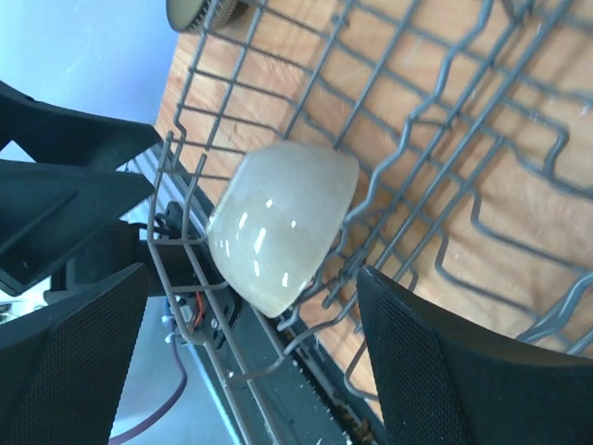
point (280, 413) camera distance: 33.9 cm
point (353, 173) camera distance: 22.6 cm
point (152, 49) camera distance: 58.9 cm
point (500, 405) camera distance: 6.1 cm
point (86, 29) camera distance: 52.9 cm
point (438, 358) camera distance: 8.1 cm
